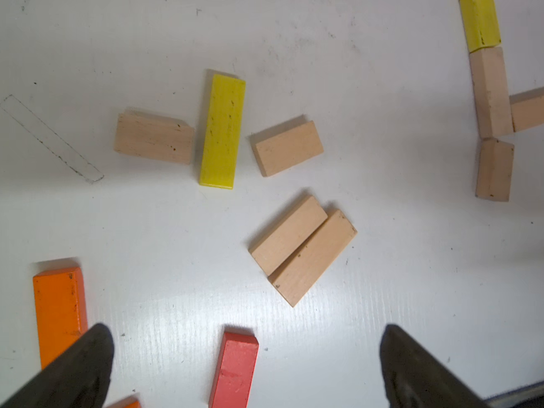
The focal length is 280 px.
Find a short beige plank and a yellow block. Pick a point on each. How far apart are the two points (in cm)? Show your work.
Short beige plank: at (291, 147), depth ≈ 24.4 cm
Yellow block: at (222, 136), depth ≈ 23.2 cm
Difference across the image ≈ 6.0 cm
Depth difference = 24.4 − 23.2 = 1.2 cm
Total distance = √(difference across the image² + depth difference²) = √(6.0² + 1.2²) = 6.1 cm
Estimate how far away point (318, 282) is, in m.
0.261
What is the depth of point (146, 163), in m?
0.232
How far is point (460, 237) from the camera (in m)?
0.295
